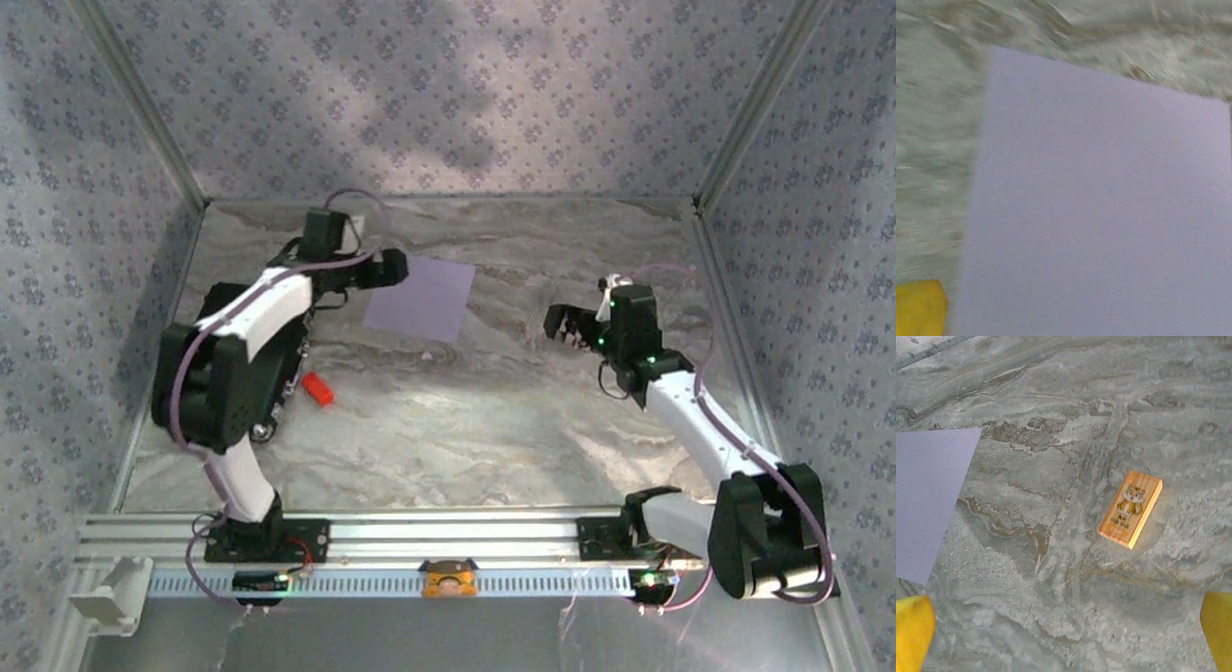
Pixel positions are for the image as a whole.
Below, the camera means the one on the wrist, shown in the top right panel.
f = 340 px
The left/right displacement of the sheet at (x=1101, y=230) relative to the tool tip is 0.009 m left.
Projected onto the approach axis, the distance from the fingertips to the sheet at (x=1101, y=230) comes to 0.119 m.
